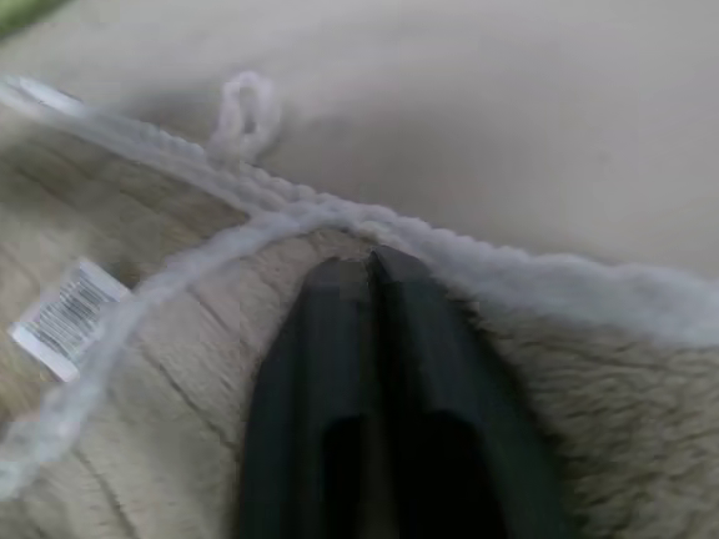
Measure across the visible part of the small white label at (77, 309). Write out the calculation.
True size ≈ 2.4 cm
Edge pixels: (38, 358), (106, 274)
Apparent size = √((106 − 38)² + (358 − 274)²) = 108 px
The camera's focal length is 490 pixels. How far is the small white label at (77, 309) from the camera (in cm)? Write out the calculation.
Depth = focal length × true size ÷ apparent size = 490 × 2.4 ÷ 108 = 10.9 cm
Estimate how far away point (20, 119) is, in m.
0.225
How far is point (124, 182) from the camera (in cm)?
15.1
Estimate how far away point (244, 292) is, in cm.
10.1
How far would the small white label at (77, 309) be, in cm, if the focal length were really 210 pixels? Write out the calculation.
Depth = focal length × true size ÷ apparent size = 210 × 2.4 ÷ 108 = 4.7 cm
